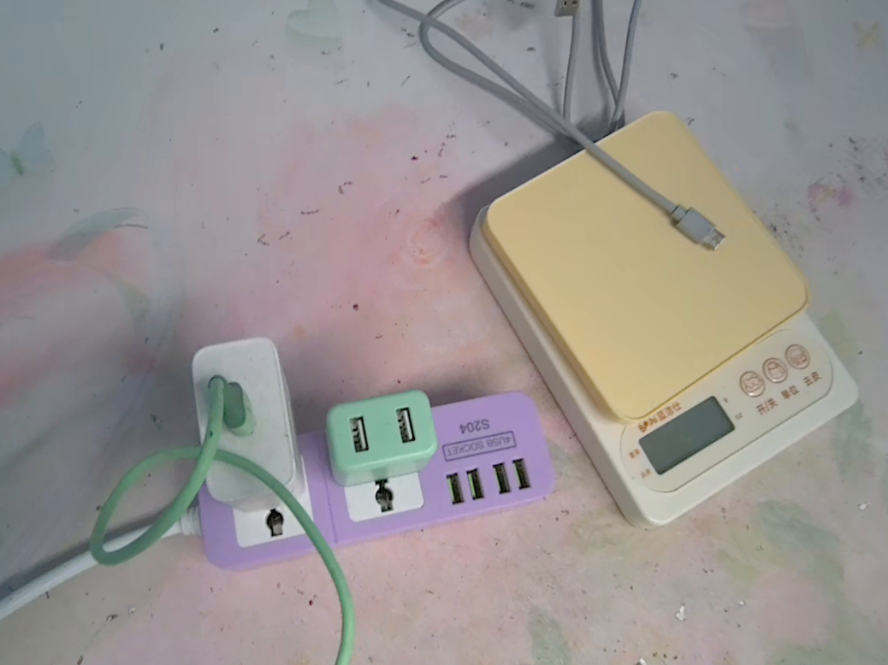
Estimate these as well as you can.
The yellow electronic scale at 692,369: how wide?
Looks like 13.3 centimeters.

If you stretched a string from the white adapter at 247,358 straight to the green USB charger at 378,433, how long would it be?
Approximately 5.5 centimeters.

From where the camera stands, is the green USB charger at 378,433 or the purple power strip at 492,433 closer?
The green USB charger is nearer the lens.

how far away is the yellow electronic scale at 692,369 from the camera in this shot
The depth is 27.3 centimeters.

